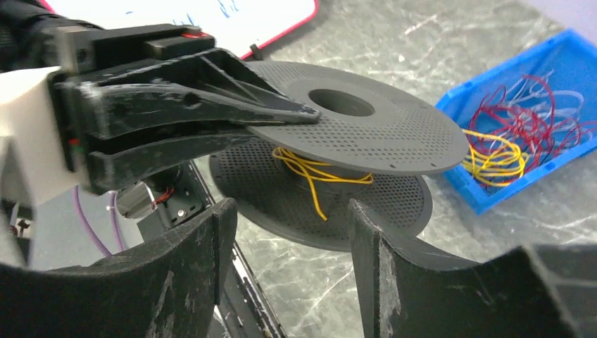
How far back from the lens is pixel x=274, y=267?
Pixel x=274, y=267 sits about 46.1cm away.
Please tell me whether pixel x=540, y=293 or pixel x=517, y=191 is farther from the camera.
Pixel x=517, y=191 is farther.
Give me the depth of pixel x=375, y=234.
I'd estimate 9.3cm.
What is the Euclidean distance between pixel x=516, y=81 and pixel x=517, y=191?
About 19.8cm apart.
